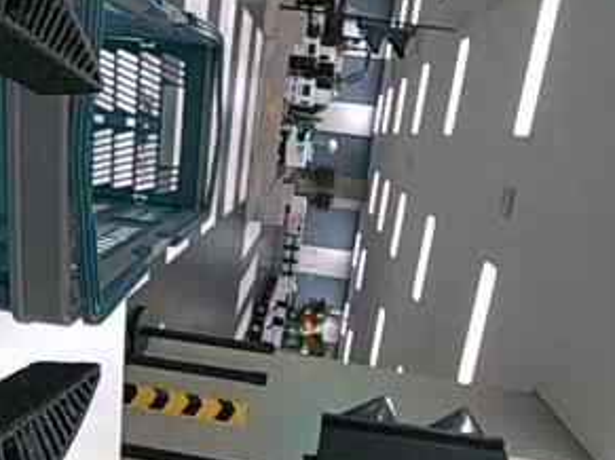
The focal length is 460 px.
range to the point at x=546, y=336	3.24 meters.
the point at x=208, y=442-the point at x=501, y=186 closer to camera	The point at x=208, y=442.
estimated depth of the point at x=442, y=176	6.43 meters.
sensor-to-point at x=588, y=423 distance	2.68 meters.
